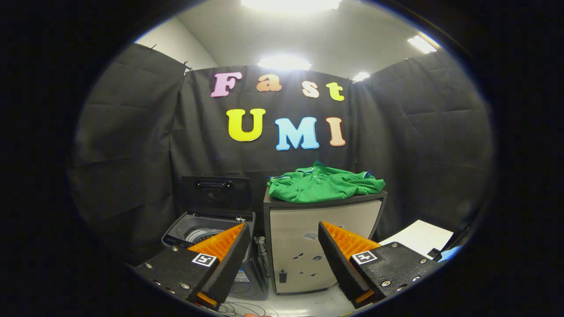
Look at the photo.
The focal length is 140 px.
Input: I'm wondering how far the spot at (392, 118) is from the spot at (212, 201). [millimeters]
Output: 1477 millimeters
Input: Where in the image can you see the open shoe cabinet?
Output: Can't see any open shoe cabinet
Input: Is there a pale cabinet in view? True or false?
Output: True
